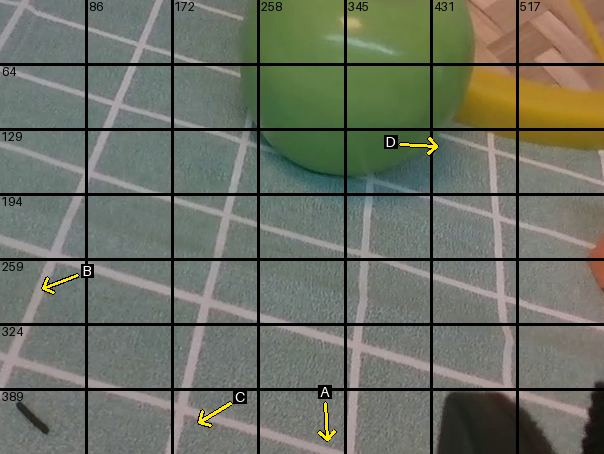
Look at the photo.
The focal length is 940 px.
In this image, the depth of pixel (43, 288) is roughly 26.7 cm.
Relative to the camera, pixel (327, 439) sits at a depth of 26.2 cm.
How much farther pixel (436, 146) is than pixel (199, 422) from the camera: 11.7 cm.
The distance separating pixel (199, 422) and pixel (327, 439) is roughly 3.6 cm.
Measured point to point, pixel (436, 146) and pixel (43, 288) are 17.1 cm apart.
